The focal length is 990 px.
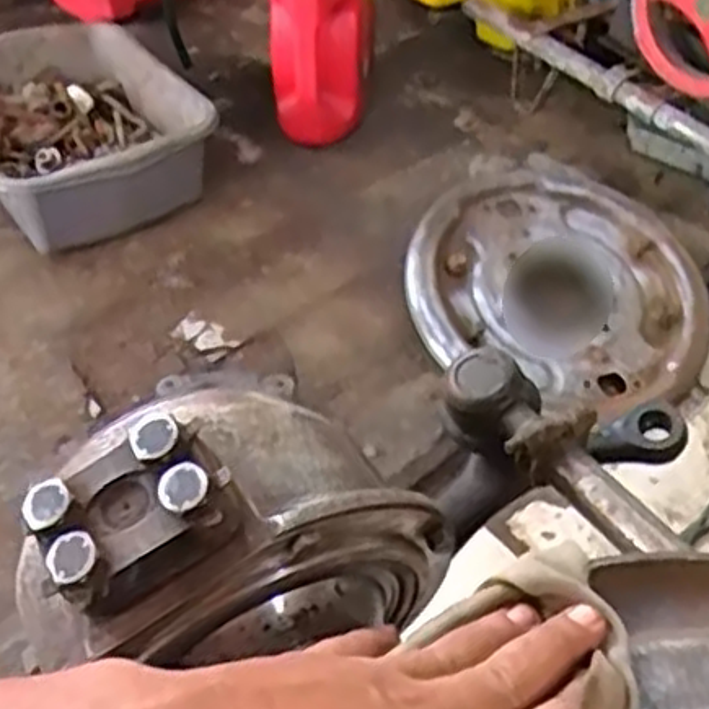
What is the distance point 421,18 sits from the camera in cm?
134.9

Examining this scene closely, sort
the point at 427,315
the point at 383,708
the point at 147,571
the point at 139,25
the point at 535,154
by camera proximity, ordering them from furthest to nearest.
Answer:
the point at 139,25, the point at 535,154, the point at 427,315, the point at 147,571, the point at 383,708

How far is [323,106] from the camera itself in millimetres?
1152

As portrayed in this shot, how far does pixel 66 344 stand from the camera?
0.98 m

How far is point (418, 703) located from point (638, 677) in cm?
8.8

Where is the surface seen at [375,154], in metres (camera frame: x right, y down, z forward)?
(0.025, -0.238, 1.174)

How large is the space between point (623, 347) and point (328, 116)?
0.45 meters

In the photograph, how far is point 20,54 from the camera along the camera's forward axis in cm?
112.3

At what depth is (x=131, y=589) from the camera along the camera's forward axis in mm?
351

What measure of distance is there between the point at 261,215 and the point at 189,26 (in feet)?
1.19

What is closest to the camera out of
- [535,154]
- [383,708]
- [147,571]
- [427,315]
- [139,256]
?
[383,708]

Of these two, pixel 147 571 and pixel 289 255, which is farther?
pixel 289 255

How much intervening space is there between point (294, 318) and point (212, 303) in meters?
0.08

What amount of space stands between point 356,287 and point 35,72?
454 mm

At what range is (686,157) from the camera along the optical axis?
3.691ft

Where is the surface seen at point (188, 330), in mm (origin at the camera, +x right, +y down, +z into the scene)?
(-164, -24, 975)

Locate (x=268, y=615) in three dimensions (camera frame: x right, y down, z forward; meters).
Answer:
(-0.034, 0.102, 0.387)

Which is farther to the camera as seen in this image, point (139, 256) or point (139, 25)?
point (139, 25)

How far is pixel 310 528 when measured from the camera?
36.7 cm

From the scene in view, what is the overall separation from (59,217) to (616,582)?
0.79m

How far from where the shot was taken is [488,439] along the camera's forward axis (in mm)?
481

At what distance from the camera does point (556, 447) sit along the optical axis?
448 mm
